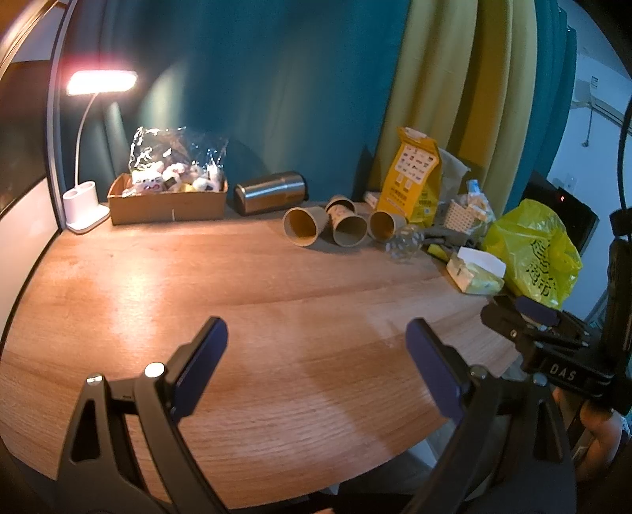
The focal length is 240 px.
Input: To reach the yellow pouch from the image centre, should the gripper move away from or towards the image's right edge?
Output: Towards
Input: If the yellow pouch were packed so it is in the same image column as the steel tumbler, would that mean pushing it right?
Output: No
